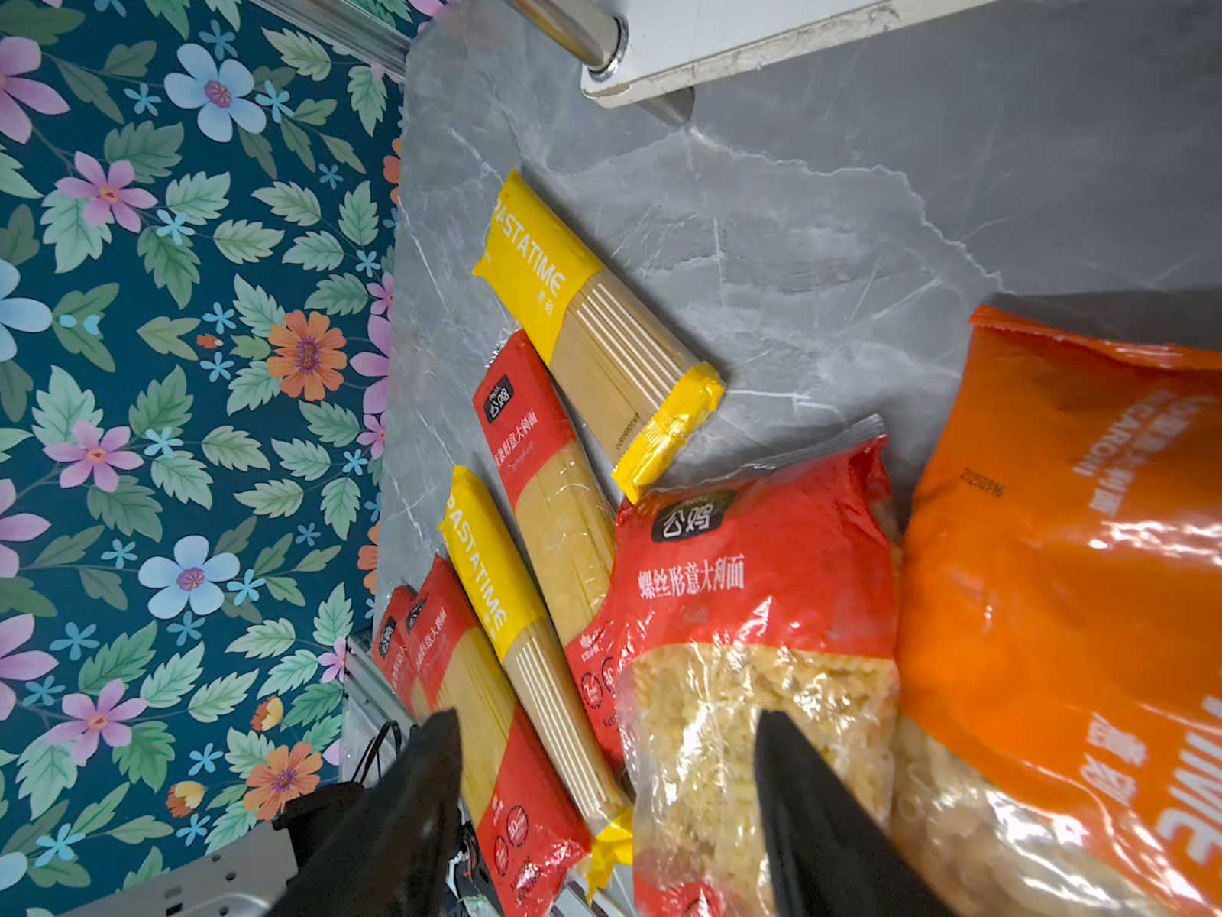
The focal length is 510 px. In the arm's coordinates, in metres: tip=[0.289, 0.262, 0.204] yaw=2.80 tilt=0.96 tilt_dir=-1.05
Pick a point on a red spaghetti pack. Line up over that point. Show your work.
Red spaghetti pack: at (754, 603)
Spot straight below the gripper: (862, 627)
Error right in the picture ≈ -0.040 m
Error up in the picture ≈ 0.003 m
Picture right, in the arm's axes = (cos(yaw), sin(yaw)) = (cos(2.80), sin(2.80)) = (-0.942, 0.335)
Picture up, in the arm's axes = (-sin(yaw), cos(yaw)) = (-0.335, -0.942)
Move = error right * picture right + error up * picture up = -0.040 * (-0.942, 0.335) + 0.003 * (-0.335, -0.942) = (0.037, -0.016) m
Goal = tip + move = (0.289, 0.262) + (0.037, -0.016) = (0.326, 0.246) m
Distance to move = sqrt(0.037^2 + (-0.016)^2) = 0.040 m
Lined up before moving (within 0.02 m)? 0.040 >= 0.02, so no
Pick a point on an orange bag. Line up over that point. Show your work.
Orange bag: at (1100, 657)
Spot straight below the gripper: (862, 627)
Error right in the picture ≈ 0.060 m
Error up in the picture ≈ 0.001 m
Picture right, in the arm's axes = (cos(yaw), sin(yaw)) = (cos(2.80), sin(2.80)) = (-0.942, 0.335)
Picture up, in the arm's axes = (-sin(yaw), cos(yaw)) = (-0.335, -0.942)
Move = error right * picture right + error up * picture up = 0.060 * (-0.942, 0.335) + 0.001 * (-0.335, -0.942) = (-0.057, 0.019) m
Goal = tip + move = (0.289, 0.262) + (-0.057, 0.019) = (0.232, 0.281) m
Distance to move = sqrt((-0.057)^2 + 0.019^2) = 0.060 m
Lined up before moving (within 0.02 m)? 0.060 >= 0.02, so no
